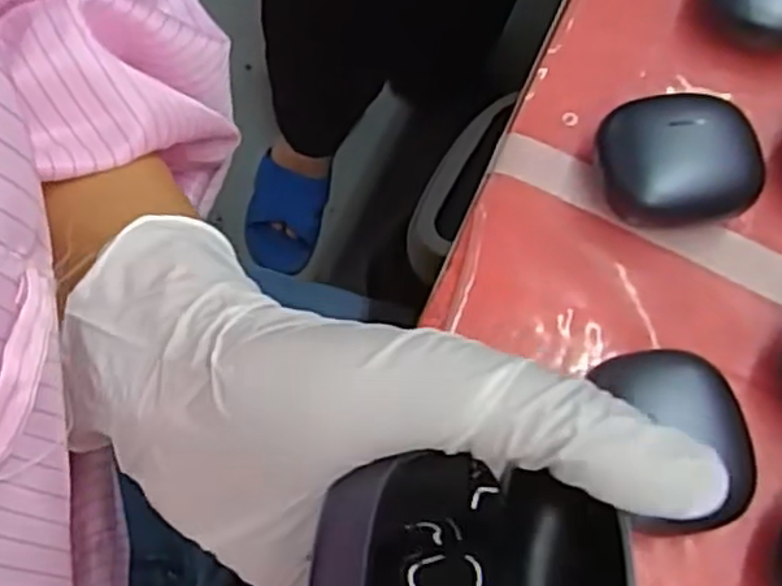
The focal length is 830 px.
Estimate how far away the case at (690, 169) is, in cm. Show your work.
Edges: (595, 161), (764, 161)
Physical size ≈ 6.2 cm
Size in pixels = 764 − 595 = 169 px
Distance from the camera = focal length × physical size / size in pixels = 830 × 6.2 / 169 = 30.4 cm
